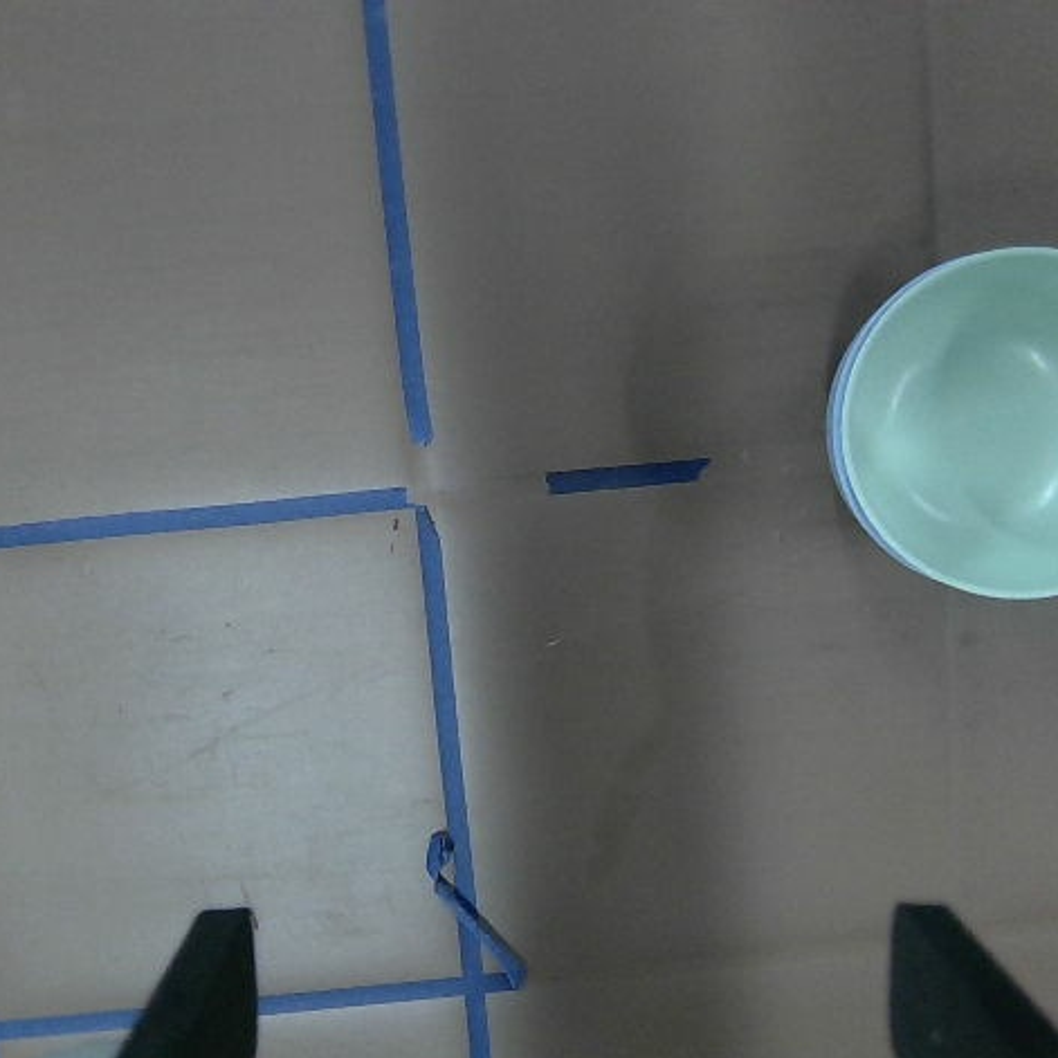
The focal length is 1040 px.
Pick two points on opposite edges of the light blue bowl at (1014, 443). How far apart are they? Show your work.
True size ≈ 13.8 cm
Opposite edges: (972, 257), (1056, 593)
Size in the image = √((1056 − 972)² + (593 − 257)²) = 346 px
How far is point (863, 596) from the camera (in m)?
0.481
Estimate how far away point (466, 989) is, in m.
0.502
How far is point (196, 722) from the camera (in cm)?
48.3
